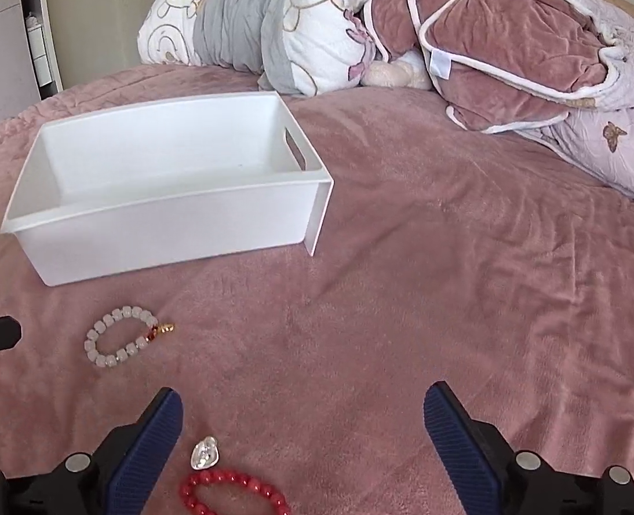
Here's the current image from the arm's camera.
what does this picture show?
a gripper's two padded jaws are over a pink bedspread with a white bin and two beaded bracelets on it.

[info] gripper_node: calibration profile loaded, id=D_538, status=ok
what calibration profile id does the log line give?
the profile id in the log is D_538.

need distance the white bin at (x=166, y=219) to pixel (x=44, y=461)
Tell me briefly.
I'd say 0.230 metres.

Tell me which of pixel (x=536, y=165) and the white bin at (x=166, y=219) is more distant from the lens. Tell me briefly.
Farther: pixel (x=536, y=165)

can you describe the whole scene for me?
an empty white plastic bin sits on a soft pink bedspread, with a pale beaded bracelet and a red beaded one in front of it. bunched-up bedding and plush-looking items are piled at the back. two dark gripper jaws with blue ridged pads come in from the bottom edge.

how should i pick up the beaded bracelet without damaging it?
gently, with a light grip on the beads

